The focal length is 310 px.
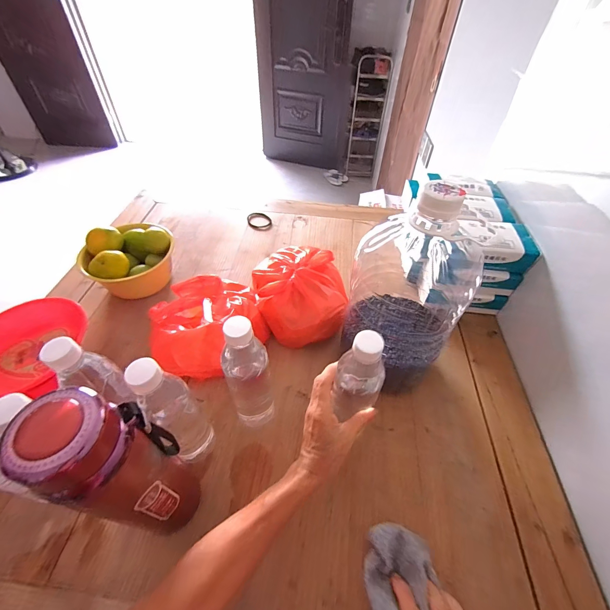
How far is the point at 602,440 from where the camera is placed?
42.0cm

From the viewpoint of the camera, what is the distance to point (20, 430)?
22.3cm

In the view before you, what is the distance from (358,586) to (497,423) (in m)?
0.316

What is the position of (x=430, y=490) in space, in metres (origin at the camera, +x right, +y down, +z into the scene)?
(0.180, 0.266, 0.447)

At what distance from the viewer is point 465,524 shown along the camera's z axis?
1.376 feet

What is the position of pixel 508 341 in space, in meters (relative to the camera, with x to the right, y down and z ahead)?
(0.395, 0.070, 0.606)

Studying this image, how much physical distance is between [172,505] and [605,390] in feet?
1.903

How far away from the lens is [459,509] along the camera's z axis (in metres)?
0.431

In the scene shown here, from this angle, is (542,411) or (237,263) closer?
(542,411)

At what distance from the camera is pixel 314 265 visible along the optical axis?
59.6 cm

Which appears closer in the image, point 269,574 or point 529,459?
point 269,574

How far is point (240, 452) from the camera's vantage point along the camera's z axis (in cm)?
47.4

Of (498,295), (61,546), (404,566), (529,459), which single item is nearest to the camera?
(404,566)

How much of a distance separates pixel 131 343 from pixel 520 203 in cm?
82.4

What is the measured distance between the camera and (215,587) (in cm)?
29.2

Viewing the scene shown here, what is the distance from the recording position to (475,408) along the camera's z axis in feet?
1.717

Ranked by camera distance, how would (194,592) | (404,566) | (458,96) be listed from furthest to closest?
(458,96) > (404,566) > (194,592)

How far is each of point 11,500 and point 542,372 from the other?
822 millimetres

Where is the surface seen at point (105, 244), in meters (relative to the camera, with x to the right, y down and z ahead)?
(-0.412, -0.125, 0.644)

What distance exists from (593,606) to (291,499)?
0.379 m

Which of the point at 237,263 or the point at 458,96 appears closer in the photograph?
the point at 237,263

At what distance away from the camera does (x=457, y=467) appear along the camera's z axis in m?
0.467

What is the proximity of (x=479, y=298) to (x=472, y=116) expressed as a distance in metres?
1.078
